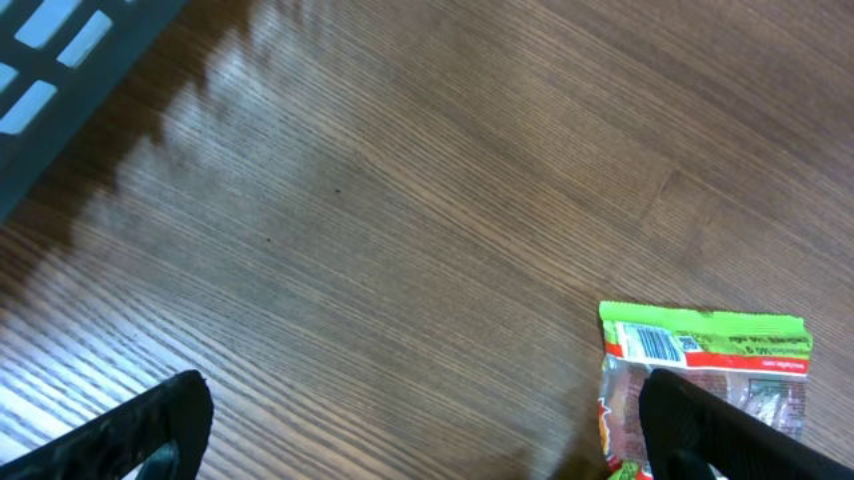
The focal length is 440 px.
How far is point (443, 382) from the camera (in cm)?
24.5
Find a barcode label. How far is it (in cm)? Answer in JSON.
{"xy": [647, 342], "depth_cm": 25.5}
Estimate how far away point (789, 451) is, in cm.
6.1
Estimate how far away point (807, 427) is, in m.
0.268
